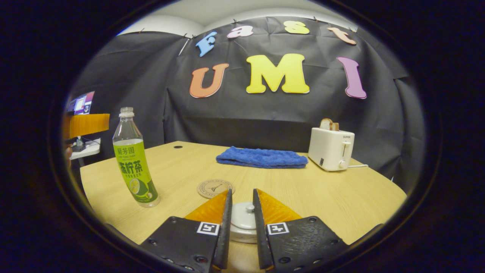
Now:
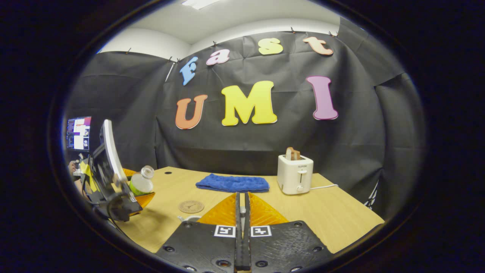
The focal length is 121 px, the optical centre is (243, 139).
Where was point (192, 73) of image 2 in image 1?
[211, 45]
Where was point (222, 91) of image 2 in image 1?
[248, 59]
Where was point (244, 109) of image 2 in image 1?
[272, 77]
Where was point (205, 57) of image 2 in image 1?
[225, 32]
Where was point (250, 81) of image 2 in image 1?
[279, 52]
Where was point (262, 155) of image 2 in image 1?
[291, 128]
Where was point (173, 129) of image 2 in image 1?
[187, 99]
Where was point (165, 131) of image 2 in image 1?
[177, 101]
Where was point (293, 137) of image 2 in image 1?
[325, 110]
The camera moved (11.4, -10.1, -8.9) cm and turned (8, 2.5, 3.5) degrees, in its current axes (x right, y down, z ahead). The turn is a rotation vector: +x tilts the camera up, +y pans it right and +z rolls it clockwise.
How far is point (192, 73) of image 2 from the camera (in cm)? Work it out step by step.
In image 1: (211, 45)
Lens distortion: too large to triangulate
Depth by eye ≈ 92.3 cm
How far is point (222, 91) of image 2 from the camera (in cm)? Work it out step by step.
In image 1: (248, 59)
Lens distortion: too large to triangulate
Depth by eye ≈ 78.8 cm
